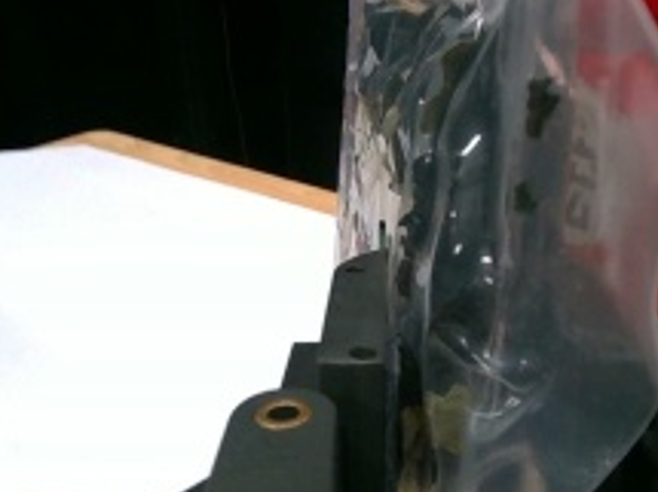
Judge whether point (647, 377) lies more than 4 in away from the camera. No
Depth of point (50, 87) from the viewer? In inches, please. Estimated at 60 in.
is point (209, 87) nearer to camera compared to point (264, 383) No
